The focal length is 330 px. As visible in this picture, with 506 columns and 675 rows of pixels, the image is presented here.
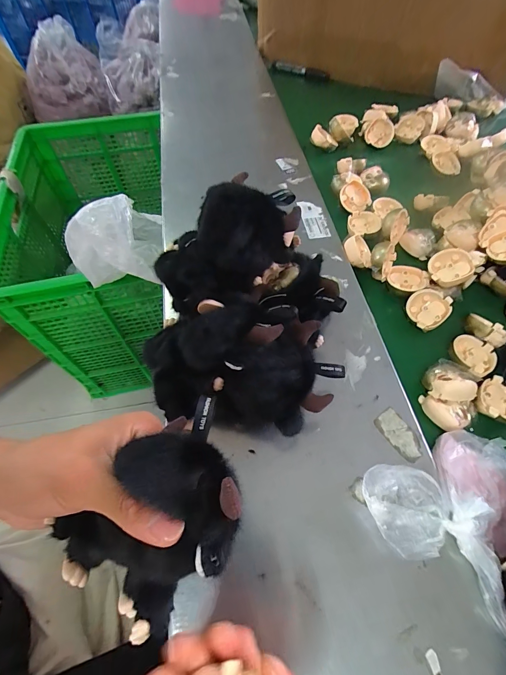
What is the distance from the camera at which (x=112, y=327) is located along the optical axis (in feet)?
2.66

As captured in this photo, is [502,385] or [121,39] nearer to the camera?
[502,385]

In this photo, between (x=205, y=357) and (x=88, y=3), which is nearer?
(x=205, y=357)

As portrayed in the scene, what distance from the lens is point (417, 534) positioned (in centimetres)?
25.0

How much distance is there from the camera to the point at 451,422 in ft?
1.08

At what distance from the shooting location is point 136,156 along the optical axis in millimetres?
1058

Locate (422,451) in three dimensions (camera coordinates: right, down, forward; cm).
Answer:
(15.5, 10.4, 30.6)

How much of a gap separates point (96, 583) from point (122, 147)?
111.6 centimetres

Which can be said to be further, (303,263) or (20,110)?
(20,110)

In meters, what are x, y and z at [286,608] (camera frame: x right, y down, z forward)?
(0.025, 0.200, 0.250)

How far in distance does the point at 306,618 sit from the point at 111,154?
46.82 inches

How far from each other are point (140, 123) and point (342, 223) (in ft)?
2.56

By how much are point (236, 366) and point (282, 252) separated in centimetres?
12.2

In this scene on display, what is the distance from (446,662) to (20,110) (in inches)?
67.39

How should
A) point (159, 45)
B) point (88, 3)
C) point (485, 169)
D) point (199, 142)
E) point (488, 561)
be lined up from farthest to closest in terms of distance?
point (88, 3) → point (159, 45) → point (199, 142) → point (485, 169) → point (488, 561)

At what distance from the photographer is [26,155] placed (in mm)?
982

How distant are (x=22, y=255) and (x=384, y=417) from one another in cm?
90.5

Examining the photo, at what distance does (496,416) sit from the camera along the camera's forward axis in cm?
33.0

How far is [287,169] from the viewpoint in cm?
54.3

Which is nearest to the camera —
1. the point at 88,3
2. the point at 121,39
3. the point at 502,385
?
the point at 502,385

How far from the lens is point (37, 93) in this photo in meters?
1.18

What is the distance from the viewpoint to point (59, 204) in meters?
1.17

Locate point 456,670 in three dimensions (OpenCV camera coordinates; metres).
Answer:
(0.139, 0.227, 0.230)
